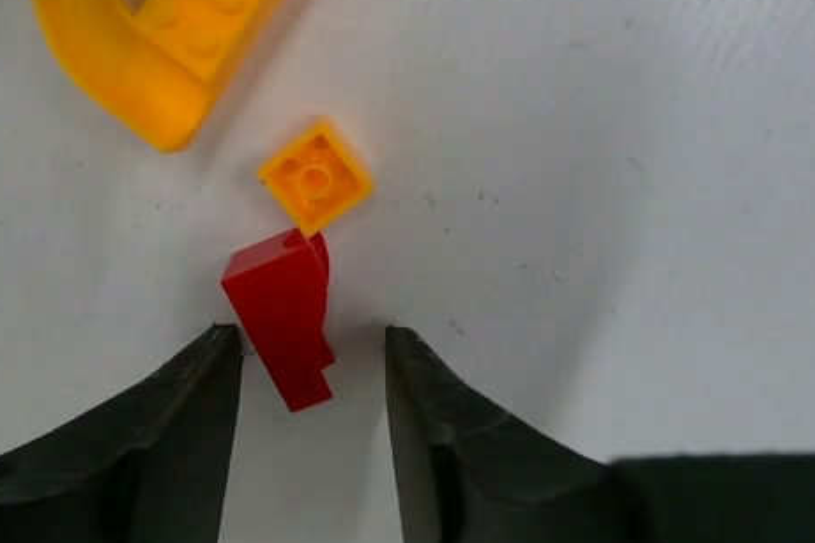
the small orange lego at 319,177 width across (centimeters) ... 1.7
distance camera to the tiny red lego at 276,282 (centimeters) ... 13.4
